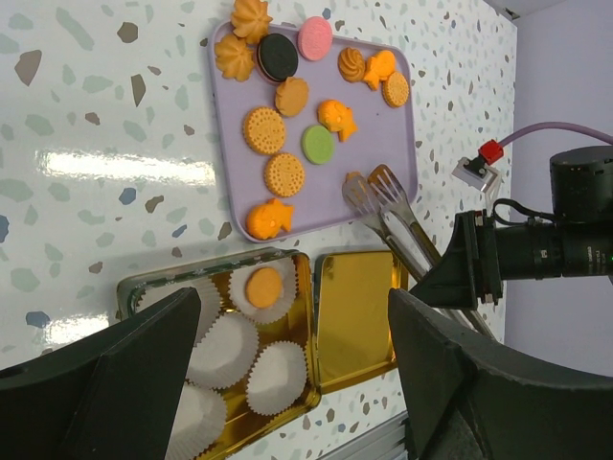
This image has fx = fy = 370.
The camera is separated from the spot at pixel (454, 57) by 62.6 centimetres.
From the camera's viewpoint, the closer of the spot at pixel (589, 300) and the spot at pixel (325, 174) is the spot at pixel (325, 174).
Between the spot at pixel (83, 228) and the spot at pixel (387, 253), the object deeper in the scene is the spot at pixel (387, 253).
